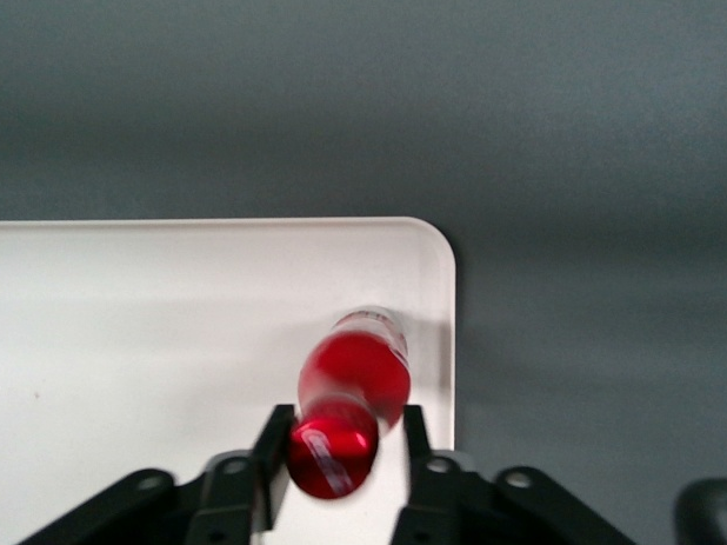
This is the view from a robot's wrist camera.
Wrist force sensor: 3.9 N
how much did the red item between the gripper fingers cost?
Can't tell its price from a photo.
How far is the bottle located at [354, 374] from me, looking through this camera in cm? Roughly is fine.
18 centimeters.
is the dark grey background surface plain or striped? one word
plain
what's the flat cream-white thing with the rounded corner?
a tray
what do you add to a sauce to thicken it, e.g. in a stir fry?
cornstarch slurry
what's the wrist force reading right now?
3.9 N
